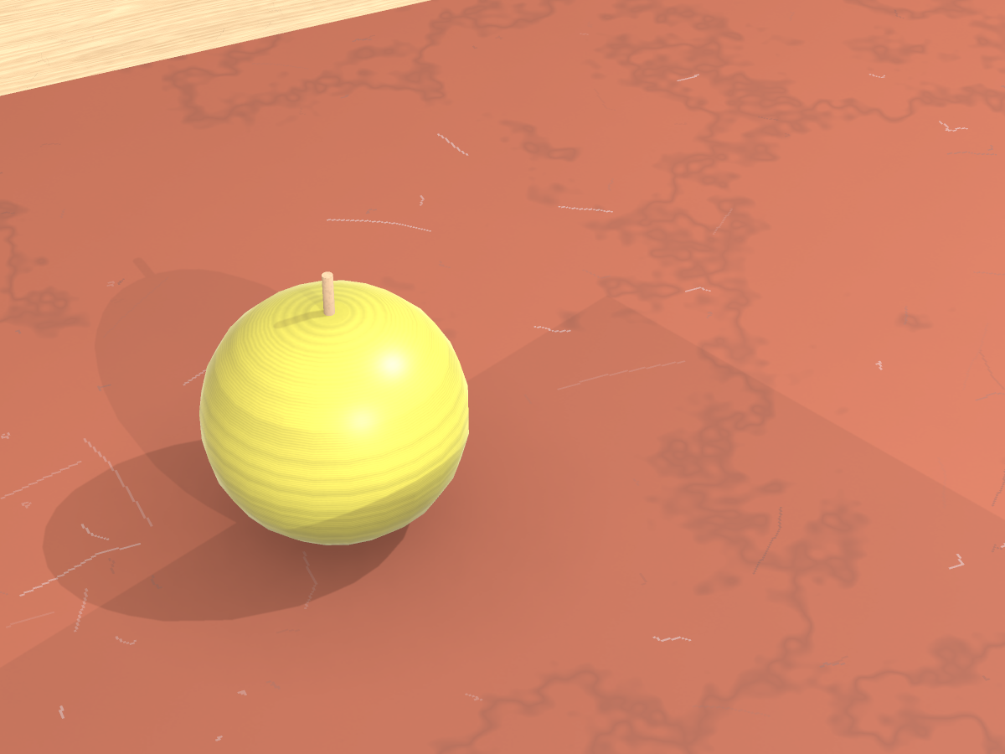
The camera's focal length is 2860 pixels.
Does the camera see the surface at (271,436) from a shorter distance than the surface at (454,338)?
Yep

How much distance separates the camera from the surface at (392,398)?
Roughly 62.0 cm.

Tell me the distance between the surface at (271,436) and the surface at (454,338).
Just about 10.5 cm.

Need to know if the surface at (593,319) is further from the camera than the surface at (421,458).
Yep

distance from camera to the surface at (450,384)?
That's 63.3 cm.

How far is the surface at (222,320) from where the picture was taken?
I'd say 72.2 cm.

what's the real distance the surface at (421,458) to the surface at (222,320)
Estimated: 11.4 cm.

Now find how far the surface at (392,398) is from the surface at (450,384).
Approximately 1.8 cm.

